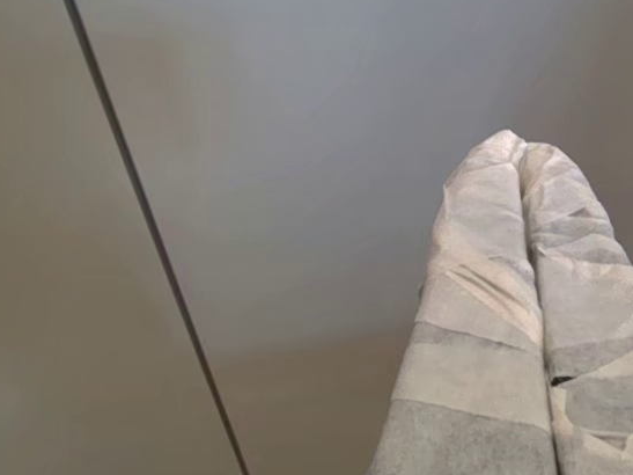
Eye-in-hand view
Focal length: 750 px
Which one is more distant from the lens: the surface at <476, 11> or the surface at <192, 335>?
surface at <192, 335>
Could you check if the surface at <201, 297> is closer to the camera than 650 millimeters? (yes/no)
Yes
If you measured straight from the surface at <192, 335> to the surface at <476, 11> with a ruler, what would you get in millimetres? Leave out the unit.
262
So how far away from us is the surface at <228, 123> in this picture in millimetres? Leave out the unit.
385
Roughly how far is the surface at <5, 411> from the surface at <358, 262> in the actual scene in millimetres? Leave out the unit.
229
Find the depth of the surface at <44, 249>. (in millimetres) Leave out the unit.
415
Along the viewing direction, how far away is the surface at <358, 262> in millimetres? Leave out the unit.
472
